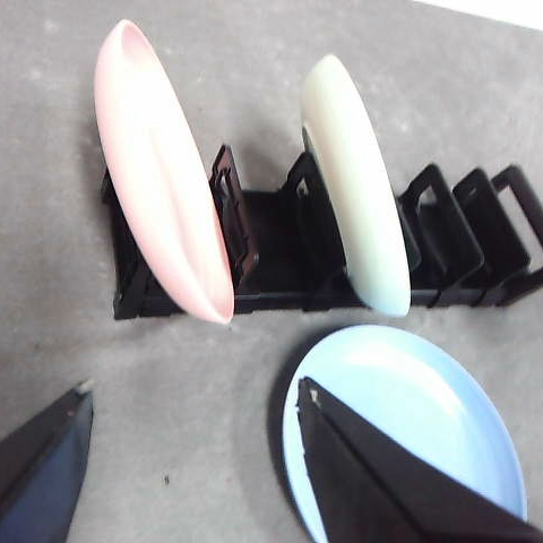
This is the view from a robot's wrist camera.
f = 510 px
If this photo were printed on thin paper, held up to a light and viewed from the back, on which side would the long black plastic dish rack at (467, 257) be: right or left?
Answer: left
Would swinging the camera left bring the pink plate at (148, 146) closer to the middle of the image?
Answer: yes
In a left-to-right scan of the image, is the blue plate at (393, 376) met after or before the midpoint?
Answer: after
